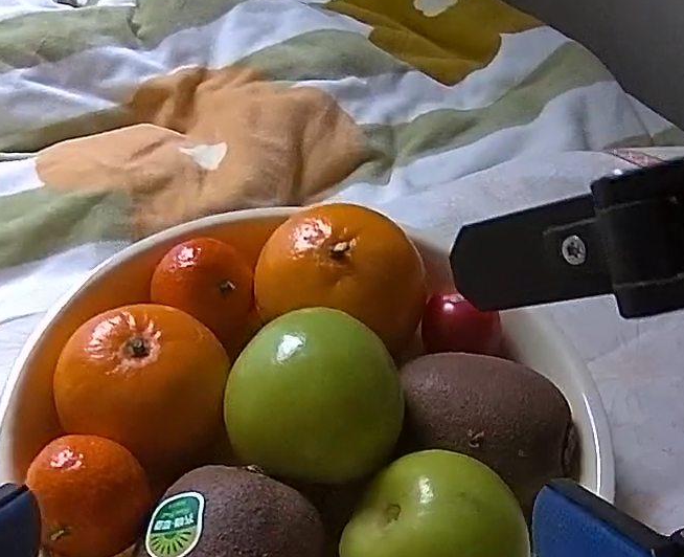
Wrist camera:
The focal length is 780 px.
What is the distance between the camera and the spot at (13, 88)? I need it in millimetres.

Estimated at 684 millimetres.

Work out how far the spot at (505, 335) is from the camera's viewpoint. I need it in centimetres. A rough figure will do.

It's roughly 29 centimetres from the lens.

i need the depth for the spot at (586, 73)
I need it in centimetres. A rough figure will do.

That's 74 centimetres.

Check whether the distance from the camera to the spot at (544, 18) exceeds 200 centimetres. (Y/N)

N

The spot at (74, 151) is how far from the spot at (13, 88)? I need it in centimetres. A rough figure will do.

It's about 12 centimetres.

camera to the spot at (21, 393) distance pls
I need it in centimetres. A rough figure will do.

Roughly 24 centimetres.

